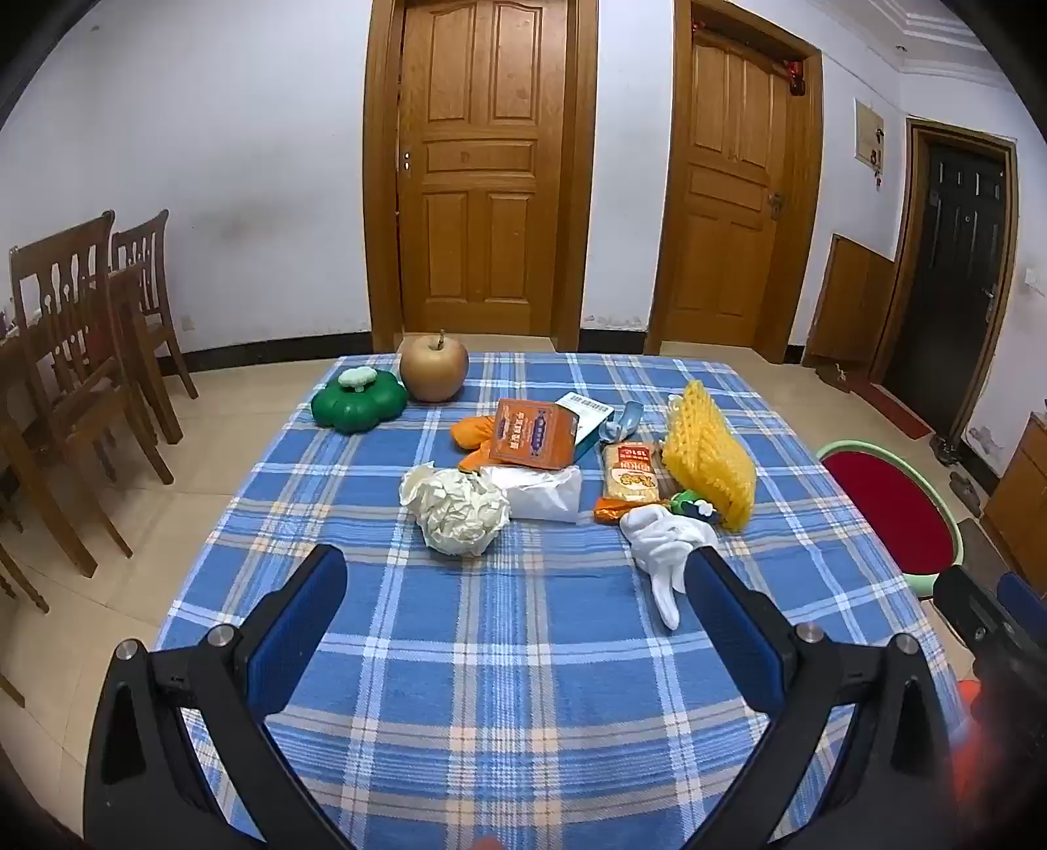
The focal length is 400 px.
For someone facing the lens head-on, which arm, left or right, could reach the green lidded container at x=358, y=401 without crossing their body?
(1) left
(2) right
Answer: 2
Is a left pan the correct fix for the green lidded container at x=358, y=401 being off-centre?
(1) no
(2) yes
Answer: 2
If the snack packet at x=630, y=475 tows the white crumpled tissue behind it, which way is the pair heading in the image, left or right?
(1) left
(2) right
Answer: 2
